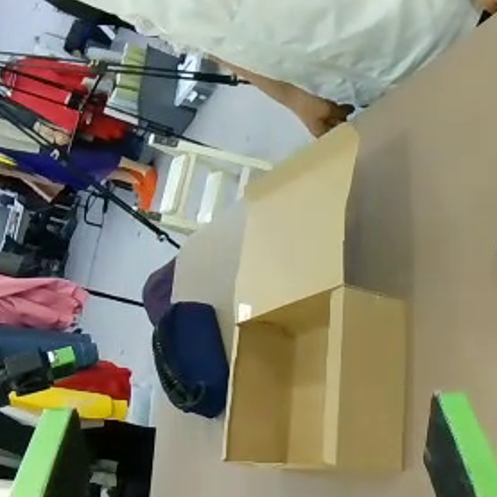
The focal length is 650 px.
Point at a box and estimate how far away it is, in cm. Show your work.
Pixel: (286, 388)
Edges: (312, 469), (330, 132)
Apparent span = √((330 - 312)² + (469 - 132)²) = 337 px
True span ≈ 40.3 cm
Depth = focal length × true span / apparent span = 650 × 40.3 / 337 = 77.7 cm
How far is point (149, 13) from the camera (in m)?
0.765
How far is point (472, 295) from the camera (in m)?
0.592
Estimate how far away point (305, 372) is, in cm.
82.4
